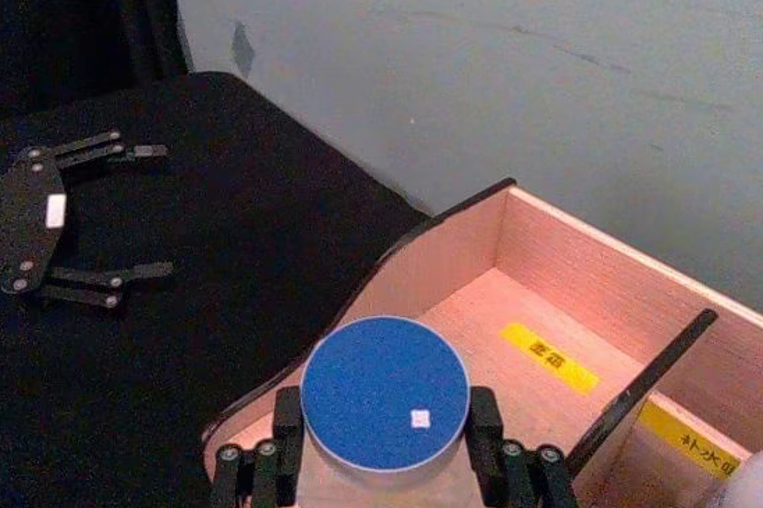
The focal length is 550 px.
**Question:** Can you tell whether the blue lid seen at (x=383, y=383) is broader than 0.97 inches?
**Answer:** yes

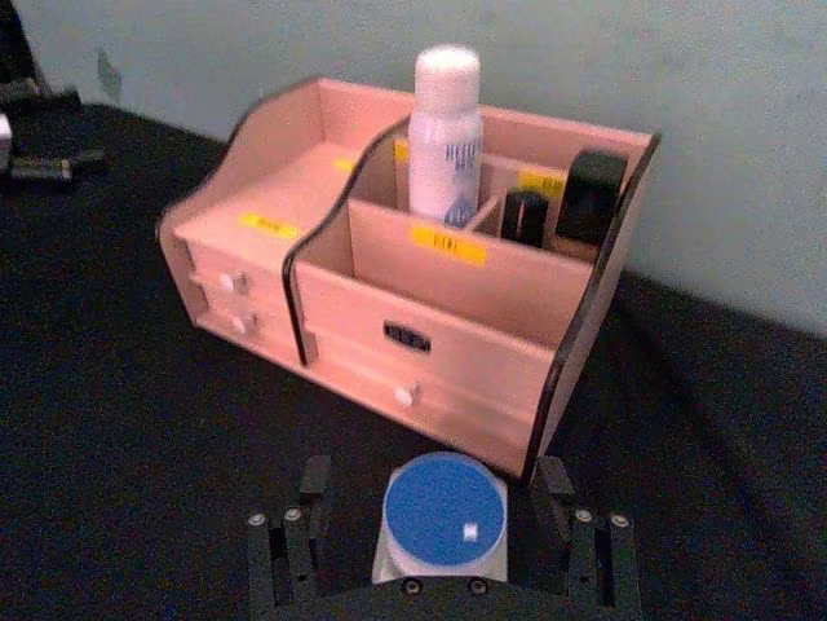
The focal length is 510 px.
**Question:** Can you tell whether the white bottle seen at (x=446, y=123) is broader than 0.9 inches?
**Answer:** yes

